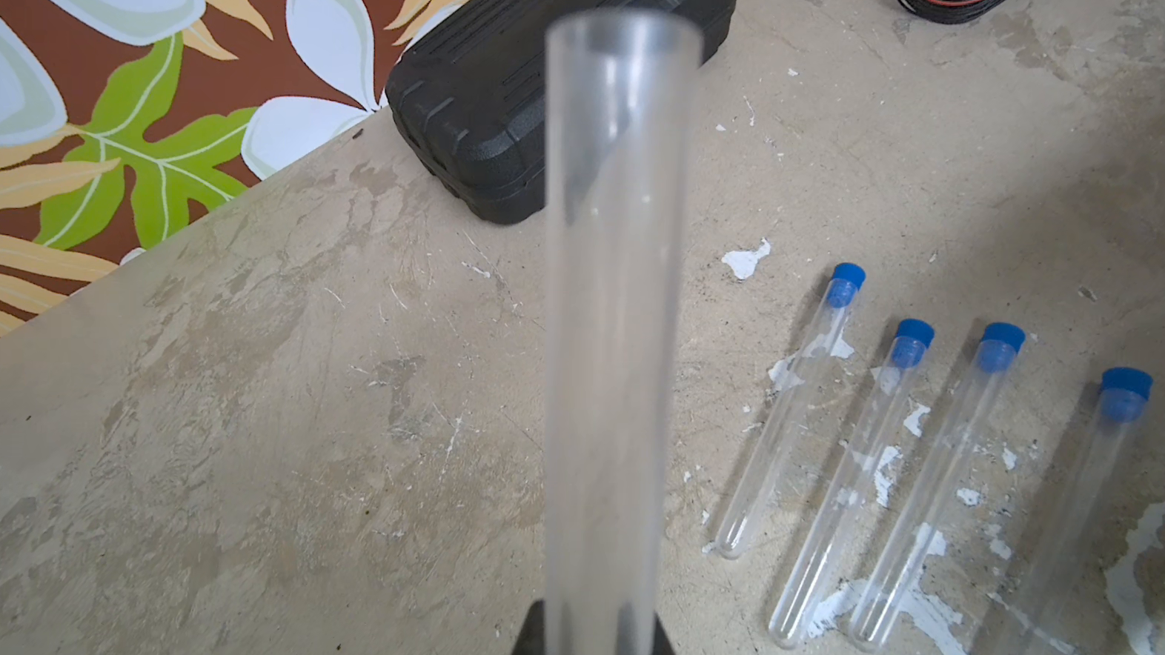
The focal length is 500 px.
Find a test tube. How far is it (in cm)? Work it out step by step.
Pixel: (911, 536)
Opposite edges: (861, 646), (1010, 323)
Size in pixels = √((1010 - 861)² + (646 - 323)²) = 356 px
True size ≈ 16.0 cm
Depth = focal length · true size / size in pixels = 500 · 16.0 / 356 = 22.5 cm
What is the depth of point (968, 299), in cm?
26.6
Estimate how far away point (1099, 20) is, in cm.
33.6
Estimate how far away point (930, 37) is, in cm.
35.8
